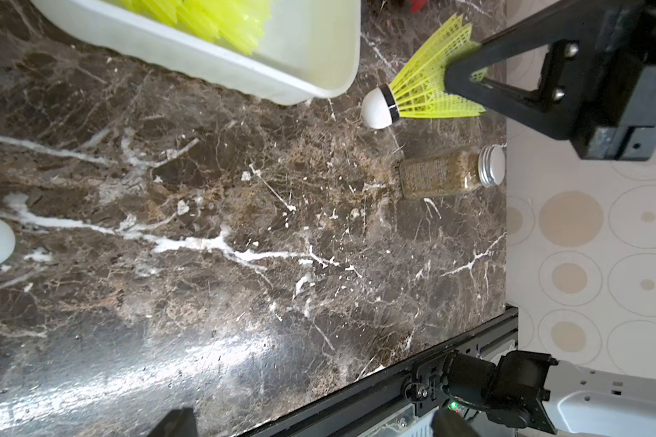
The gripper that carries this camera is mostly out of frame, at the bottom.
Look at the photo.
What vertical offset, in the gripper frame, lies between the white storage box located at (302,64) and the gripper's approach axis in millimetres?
up 88 millimeters
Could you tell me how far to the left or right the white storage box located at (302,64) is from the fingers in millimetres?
left 9 millimeters
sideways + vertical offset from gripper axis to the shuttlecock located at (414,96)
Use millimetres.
right 71 millimeters, up 70 millimeters
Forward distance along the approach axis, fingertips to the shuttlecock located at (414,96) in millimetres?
approximately 177 millimeters
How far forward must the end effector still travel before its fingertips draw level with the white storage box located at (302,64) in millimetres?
approximately 306 millimeters
